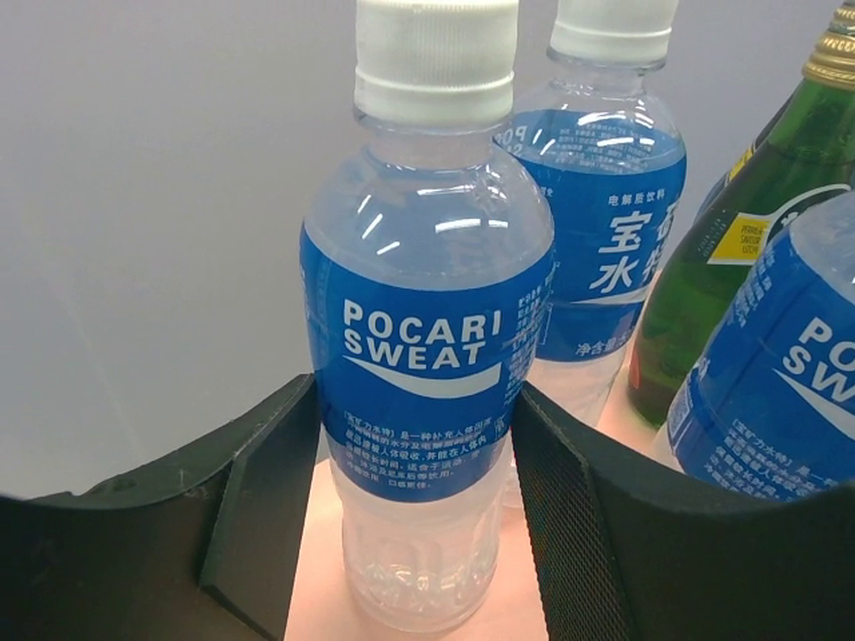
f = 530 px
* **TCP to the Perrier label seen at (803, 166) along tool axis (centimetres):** 8.9
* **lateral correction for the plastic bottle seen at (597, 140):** right
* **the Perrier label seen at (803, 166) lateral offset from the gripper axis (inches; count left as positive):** -5.7
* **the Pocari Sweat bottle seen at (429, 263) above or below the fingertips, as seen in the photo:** above
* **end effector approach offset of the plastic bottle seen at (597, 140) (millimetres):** 48
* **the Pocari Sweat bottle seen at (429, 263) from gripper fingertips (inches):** 2.3
